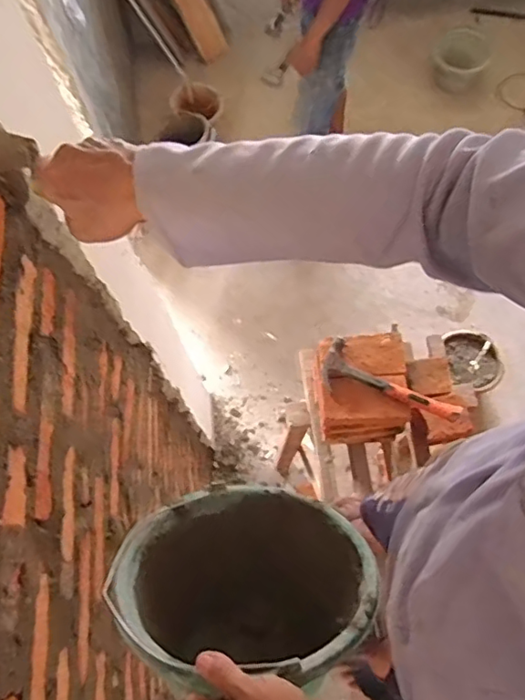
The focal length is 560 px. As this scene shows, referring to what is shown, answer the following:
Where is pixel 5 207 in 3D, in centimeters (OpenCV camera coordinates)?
(-27.5, -15.3, 60.2)

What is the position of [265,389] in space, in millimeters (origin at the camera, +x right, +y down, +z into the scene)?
(13, 162, 2296)

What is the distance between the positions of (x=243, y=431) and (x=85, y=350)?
1473 millimetres

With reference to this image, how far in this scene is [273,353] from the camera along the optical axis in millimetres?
2439

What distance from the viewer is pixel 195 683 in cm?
48.1

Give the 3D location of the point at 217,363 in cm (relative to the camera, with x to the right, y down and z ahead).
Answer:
(-18.7, 5.5, 233.0)

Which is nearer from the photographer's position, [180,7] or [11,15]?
[11,15]

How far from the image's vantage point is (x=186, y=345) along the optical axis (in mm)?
2307

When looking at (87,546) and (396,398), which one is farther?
(396,398)

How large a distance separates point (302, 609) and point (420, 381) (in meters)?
0.81

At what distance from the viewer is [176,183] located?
402mm

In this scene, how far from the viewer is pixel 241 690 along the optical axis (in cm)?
45.2

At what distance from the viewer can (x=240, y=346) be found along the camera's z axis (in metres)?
2.38

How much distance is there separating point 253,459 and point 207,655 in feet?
5.66

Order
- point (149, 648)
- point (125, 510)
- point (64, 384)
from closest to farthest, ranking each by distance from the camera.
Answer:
point (149, 648) < point (64, 384) < point (125, 510)

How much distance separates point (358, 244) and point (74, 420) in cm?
49.3

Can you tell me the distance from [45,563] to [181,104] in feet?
7.53

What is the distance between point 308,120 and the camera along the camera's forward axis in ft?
6.53

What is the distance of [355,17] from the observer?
5.602 ft

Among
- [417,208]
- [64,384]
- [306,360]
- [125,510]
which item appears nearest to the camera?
[417,208]

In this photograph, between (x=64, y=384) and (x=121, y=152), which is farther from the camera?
(x=64, y=384)

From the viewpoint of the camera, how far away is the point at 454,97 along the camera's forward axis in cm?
257.6

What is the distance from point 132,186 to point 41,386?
0.33 m
